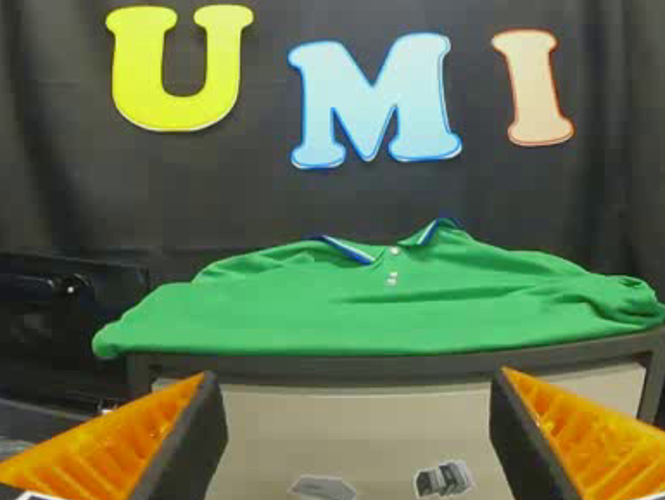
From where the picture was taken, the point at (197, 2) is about 1114 millimetres away.
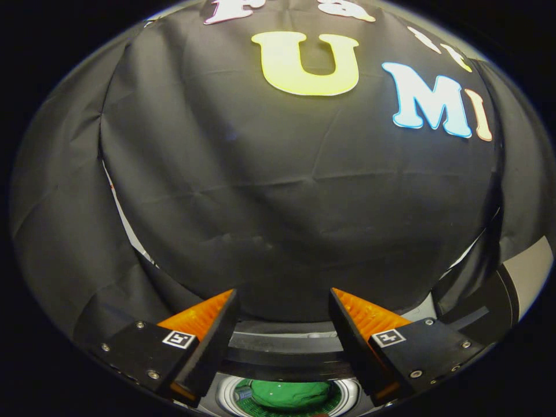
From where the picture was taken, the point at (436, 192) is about 522 millimetres away.
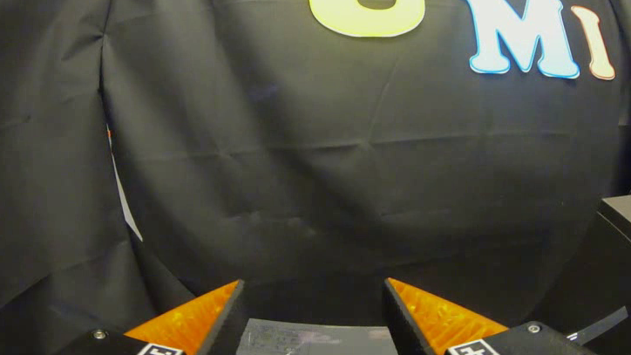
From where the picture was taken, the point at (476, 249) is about 717 millimetres away.
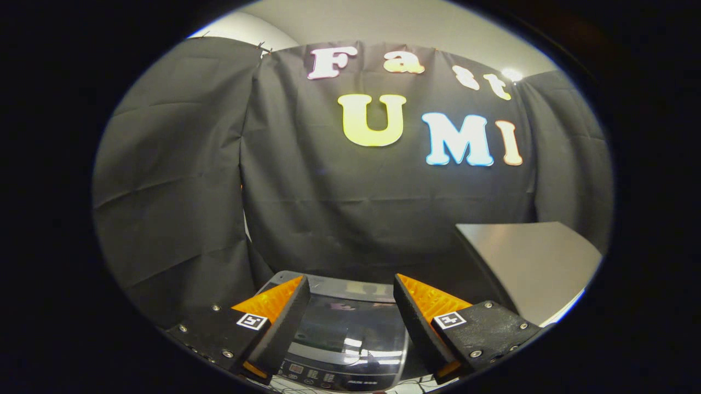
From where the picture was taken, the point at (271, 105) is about 686 millimetres away.
